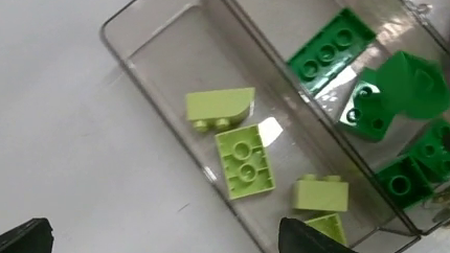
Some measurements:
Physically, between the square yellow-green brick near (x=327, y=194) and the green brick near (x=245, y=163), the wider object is the green brick.
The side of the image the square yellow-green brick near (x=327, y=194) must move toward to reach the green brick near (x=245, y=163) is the left.
